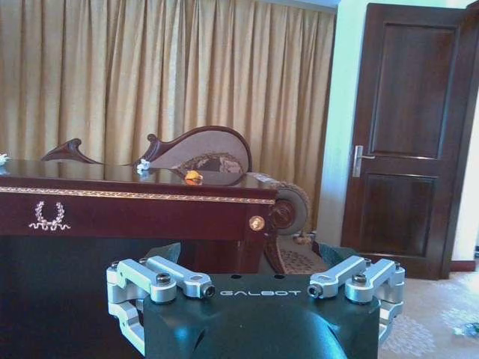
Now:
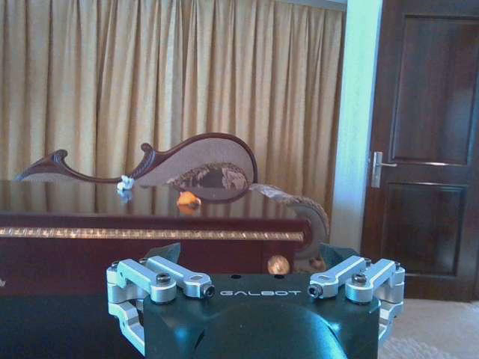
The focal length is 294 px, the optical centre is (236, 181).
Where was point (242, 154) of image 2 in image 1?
[238, 145]
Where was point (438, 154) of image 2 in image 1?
[412, 148]
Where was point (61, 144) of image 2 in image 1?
[73, 134]
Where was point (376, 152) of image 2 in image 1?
[357, 146]
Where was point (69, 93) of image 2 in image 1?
[80, 86]
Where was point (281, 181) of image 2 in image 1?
[274, 171]
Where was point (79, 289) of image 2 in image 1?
[118, 234]
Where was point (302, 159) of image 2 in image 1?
[294, 151]
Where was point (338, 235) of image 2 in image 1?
[324, 221]
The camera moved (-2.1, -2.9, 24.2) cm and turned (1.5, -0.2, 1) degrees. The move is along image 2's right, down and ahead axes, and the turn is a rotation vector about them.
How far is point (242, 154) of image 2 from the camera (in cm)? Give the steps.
Same point in image 1: (238, 145)
Lens distortion: small
Without the rotation = (238, 145) rotated by (-1.5, 0.2, -1) degrees = (238, 153)
Shift in x = 238 - 242 = -4 px, too small to triangulate
Depth: about 216.0 cm
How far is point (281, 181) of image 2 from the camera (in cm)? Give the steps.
Same point in image 1: (274, 171)
Lens distortion: small
Without the rotation = (274, 171) rotated by (-1.5, 0.2, -1) degrees = (275, 178)
Shift in x = 275 - 281 = -6 px, too small to triangulate
Depth: about 287.2 cm
